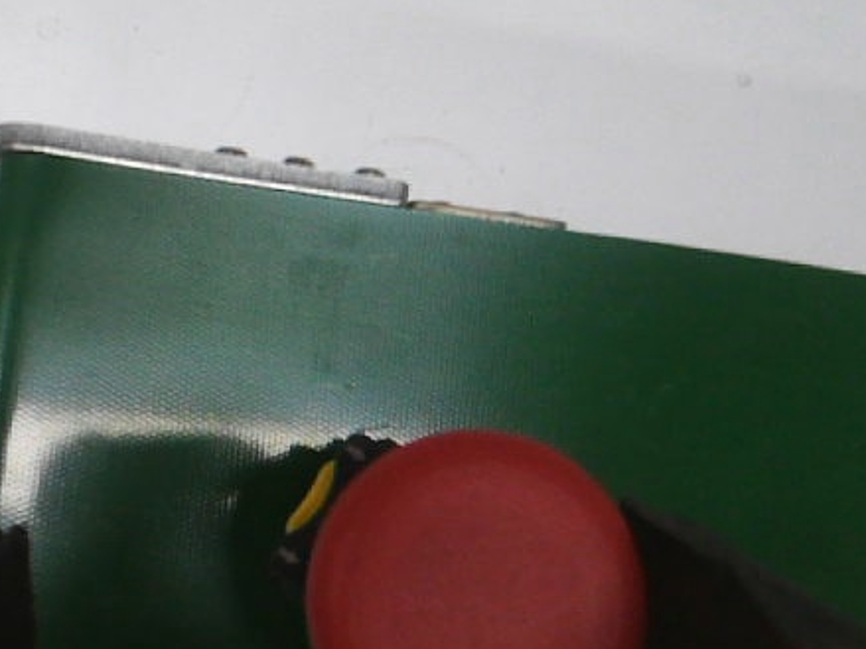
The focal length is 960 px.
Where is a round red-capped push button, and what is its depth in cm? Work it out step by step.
Pixel: (476, 602)
Edge pixels: (305, 614), (644, 596)
Size in the image = sqrt((644 - 305)^2 + (614 - 596)^2) = 339 px
True size ≈ 3.8 cm
Distance from the camera = focal length * true size / size in the image = 960 * 3.8 / 339 = 10.8 cm
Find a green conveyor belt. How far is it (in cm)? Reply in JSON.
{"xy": [673, 369], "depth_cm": 19.2}
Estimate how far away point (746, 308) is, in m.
0.20
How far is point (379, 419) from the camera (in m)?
0.18
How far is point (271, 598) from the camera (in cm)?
17.8
